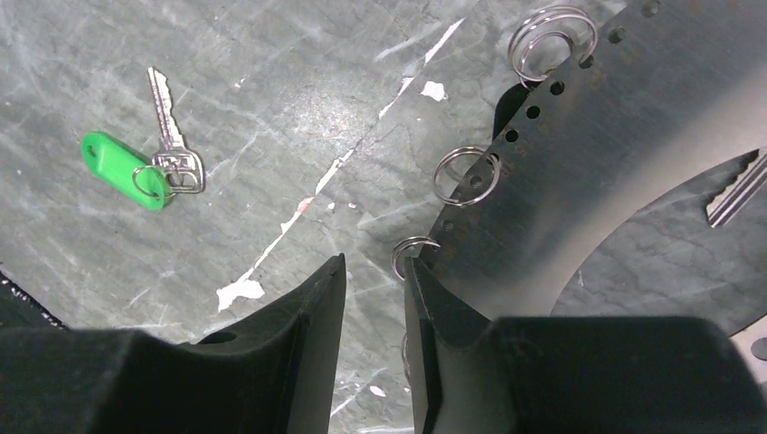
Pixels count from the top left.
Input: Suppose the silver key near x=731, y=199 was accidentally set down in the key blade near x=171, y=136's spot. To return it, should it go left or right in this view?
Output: right
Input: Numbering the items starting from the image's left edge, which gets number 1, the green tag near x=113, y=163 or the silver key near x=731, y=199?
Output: the green tag
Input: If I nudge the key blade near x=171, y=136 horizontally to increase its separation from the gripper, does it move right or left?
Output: left
